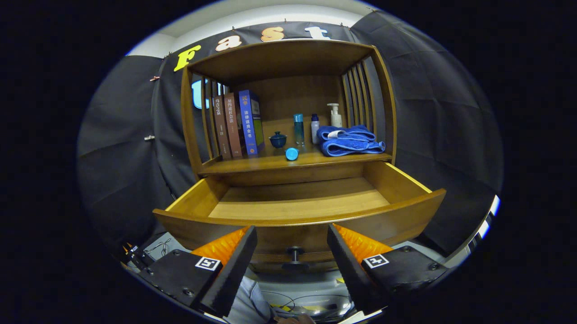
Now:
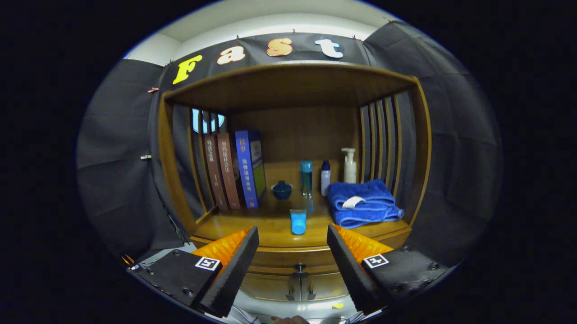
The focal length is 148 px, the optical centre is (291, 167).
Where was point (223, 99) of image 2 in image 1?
[228, 70]
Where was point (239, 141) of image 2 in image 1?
[242, 98]
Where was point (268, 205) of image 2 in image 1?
[266, 153]
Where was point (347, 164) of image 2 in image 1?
[333, 115]
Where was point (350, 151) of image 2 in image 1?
[334, 105]
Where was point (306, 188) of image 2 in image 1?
[299, 137]
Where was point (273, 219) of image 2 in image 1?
[271, 156]
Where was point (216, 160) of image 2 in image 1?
[222, 114]
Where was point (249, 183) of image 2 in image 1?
[250, 130]
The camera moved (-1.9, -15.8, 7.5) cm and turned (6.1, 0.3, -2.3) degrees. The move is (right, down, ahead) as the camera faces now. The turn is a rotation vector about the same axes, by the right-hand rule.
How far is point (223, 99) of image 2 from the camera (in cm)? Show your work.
In image 1: (228, 70)
Lens distortion: too large to triangulate
Estimated depth ≈ 33.2 cm
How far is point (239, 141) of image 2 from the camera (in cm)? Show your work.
In image 1: (242, 98)
Lens distortion: too large to triangulate
Estimated depth ≈ 41.3 cm
